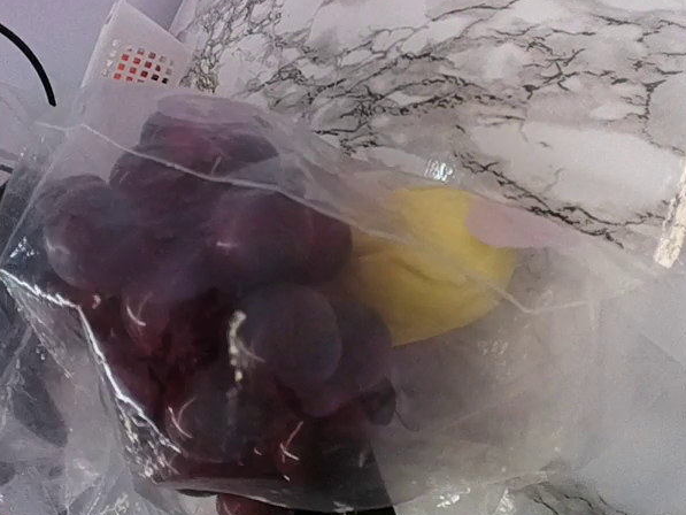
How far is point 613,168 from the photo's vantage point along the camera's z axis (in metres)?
0.094

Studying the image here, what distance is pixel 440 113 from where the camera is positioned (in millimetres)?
141

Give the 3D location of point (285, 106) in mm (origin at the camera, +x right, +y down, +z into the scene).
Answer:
(-33, -89, 220)

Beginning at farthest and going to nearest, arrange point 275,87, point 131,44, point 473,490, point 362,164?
1. point 131,44
2. point 275,87
3. point 362,164
4. point 473,490

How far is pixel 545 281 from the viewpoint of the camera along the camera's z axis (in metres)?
0.099

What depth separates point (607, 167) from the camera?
9.5 centimetres

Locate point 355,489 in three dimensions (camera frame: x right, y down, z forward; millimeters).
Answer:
(3, 46, 69)

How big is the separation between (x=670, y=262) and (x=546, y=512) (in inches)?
3.04

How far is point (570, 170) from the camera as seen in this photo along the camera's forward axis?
10.3 centimetres

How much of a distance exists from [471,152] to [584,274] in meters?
0.058

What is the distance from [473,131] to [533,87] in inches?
1.05

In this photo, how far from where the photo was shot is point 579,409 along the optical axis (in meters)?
0.087

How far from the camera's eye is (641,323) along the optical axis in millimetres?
83

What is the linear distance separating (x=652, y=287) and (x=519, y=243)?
4.0 cm

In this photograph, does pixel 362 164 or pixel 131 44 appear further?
pixel 131 44

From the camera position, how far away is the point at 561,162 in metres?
0.106

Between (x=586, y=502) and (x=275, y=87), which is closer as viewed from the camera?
(x=586, y=502)

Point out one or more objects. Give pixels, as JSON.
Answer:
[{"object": "white mesh basket", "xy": [135, 59]}]
